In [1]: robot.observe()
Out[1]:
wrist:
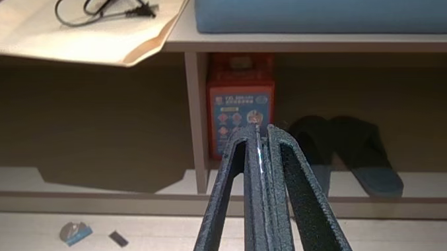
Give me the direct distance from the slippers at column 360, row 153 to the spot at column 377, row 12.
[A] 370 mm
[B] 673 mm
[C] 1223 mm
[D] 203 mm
A
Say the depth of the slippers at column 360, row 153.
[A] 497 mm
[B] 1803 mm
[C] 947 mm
C
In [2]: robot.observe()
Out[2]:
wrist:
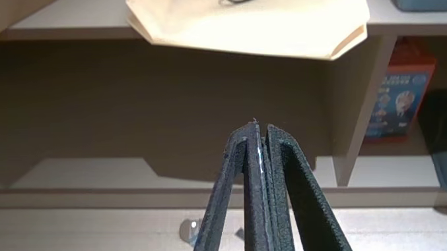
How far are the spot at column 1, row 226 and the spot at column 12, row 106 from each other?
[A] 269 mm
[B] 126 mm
A
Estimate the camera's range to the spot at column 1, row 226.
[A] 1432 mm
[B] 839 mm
B
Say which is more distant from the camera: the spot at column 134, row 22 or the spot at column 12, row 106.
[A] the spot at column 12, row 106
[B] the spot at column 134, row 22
A
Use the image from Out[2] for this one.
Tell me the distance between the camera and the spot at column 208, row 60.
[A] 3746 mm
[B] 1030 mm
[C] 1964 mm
B
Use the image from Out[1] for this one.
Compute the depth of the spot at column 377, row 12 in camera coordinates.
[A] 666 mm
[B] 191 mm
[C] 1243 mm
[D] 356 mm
A
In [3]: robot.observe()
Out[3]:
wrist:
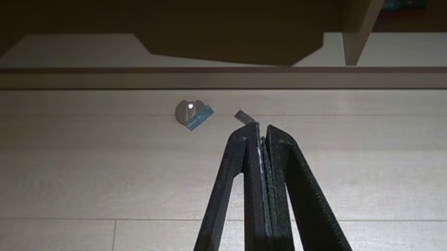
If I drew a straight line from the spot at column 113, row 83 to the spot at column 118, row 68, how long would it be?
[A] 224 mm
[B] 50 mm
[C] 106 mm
B
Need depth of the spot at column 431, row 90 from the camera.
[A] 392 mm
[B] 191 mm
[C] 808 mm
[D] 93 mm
C
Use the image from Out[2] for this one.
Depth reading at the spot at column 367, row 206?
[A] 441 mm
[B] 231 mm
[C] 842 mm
C
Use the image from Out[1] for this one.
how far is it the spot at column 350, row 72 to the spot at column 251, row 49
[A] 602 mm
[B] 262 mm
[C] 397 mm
A
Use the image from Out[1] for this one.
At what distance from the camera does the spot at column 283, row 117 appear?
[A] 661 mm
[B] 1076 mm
B
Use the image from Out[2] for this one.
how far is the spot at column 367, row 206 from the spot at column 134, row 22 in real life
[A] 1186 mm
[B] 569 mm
B
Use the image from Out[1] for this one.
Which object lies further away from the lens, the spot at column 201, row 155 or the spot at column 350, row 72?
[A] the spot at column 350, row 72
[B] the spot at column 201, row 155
A
